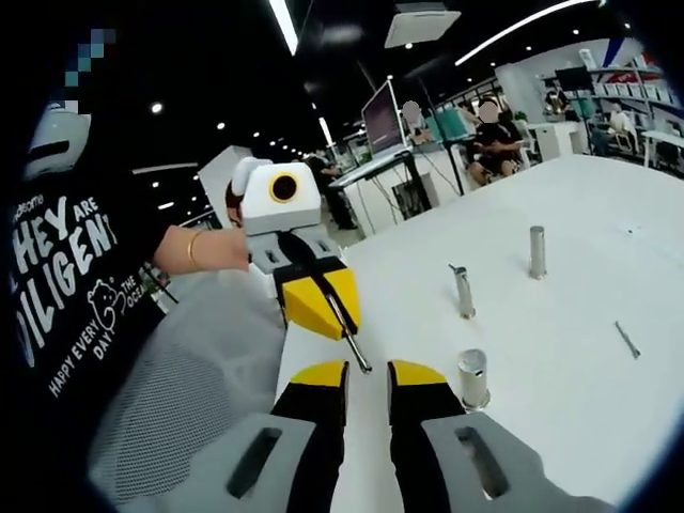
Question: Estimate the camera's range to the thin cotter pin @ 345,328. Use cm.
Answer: 12 cm.

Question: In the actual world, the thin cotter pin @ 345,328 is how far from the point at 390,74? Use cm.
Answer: 487 cm.

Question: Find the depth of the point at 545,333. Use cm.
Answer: 15 cm.

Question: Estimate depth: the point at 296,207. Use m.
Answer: 0.20 m.

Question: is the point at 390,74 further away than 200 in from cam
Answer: No.

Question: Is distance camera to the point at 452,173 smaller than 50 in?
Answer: No.

